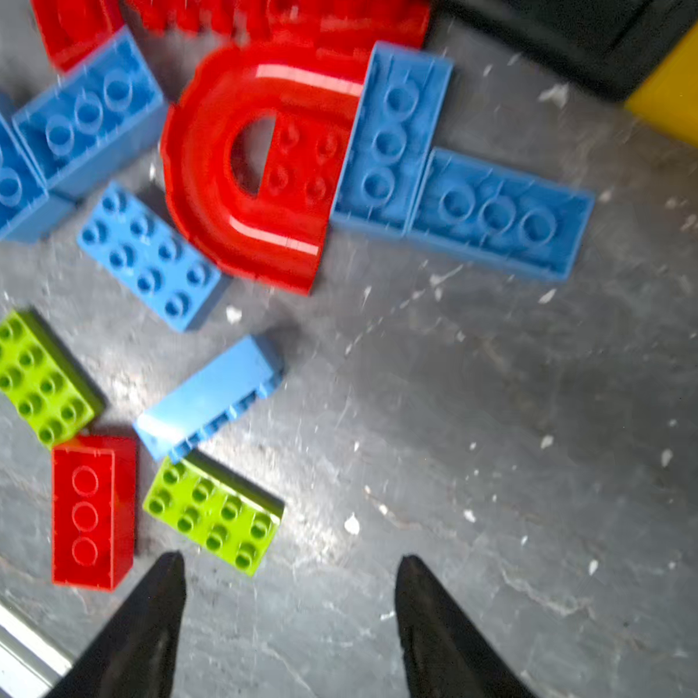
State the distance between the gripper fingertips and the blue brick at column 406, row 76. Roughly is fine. 7in
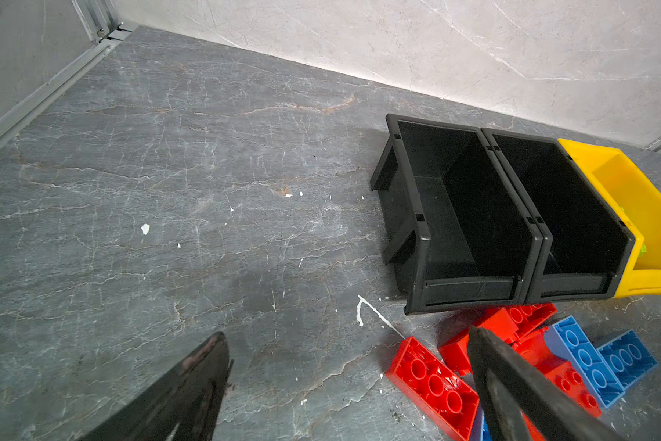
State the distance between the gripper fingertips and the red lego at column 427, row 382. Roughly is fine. 5in
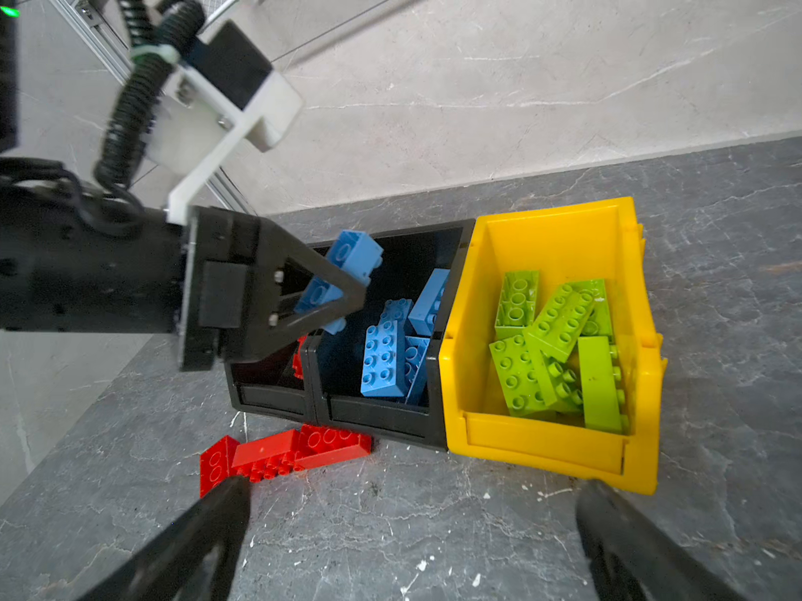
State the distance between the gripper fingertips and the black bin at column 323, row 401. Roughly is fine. 8in
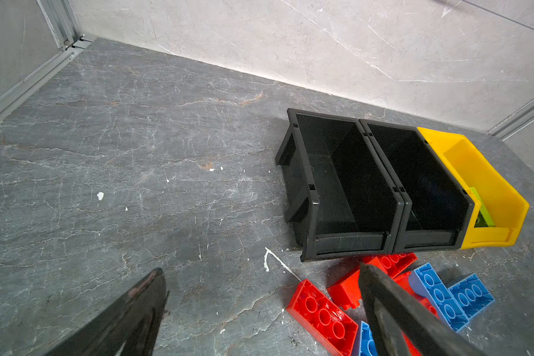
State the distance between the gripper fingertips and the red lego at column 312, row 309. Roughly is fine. 6in
